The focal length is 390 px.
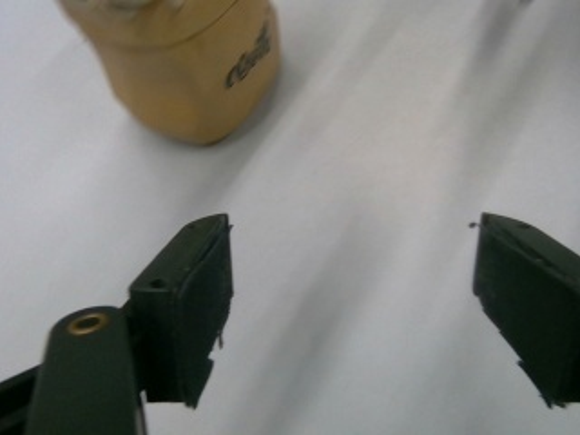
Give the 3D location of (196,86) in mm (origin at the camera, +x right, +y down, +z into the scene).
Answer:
(-37, -52, 157)

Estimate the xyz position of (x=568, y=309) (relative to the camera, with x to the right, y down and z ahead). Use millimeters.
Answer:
(50, 17, 68)

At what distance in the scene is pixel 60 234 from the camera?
0.613 feet

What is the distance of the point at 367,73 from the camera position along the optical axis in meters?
0.200

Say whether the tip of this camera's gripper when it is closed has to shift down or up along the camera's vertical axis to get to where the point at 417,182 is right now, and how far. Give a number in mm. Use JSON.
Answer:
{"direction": "up", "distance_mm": 24}

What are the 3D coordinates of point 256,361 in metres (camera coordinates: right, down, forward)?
(-0.013, 0.057, 0.156)

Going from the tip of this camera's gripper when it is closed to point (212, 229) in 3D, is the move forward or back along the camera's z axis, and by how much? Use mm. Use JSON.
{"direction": "back", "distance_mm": 20}

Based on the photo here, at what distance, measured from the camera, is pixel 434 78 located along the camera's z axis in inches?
7.65

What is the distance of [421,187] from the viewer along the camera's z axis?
0.174 metres

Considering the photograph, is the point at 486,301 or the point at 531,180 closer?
the point at 486,301

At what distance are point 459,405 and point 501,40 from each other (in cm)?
17.8

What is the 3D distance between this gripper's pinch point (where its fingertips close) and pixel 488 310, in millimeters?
41

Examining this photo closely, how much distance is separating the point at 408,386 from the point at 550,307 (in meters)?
0.087

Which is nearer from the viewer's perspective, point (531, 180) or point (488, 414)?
point (488, 414)

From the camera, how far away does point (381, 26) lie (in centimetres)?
21.1

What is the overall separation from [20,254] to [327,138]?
5.94 inches

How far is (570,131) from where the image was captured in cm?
17.5

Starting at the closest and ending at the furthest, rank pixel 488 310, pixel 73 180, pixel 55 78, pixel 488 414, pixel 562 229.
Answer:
pixel 488 310
pixel 488 414
pixel 562 229
pixel 73 180
pixel 55 78

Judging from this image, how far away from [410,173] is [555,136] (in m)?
0.070

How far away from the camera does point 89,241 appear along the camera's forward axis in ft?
0.603

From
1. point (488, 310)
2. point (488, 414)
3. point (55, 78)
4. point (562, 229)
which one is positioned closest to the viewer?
point (488, 310)

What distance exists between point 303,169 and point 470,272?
0.281 feet

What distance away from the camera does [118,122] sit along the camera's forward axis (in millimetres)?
207

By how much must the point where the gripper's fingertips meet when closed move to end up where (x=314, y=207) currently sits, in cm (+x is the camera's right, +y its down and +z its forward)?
(-0.5, -1.2, 6.4)

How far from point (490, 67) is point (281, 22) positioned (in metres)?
0.114

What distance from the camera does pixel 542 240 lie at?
8.2cm

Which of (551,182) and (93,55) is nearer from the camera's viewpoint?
(551,182)
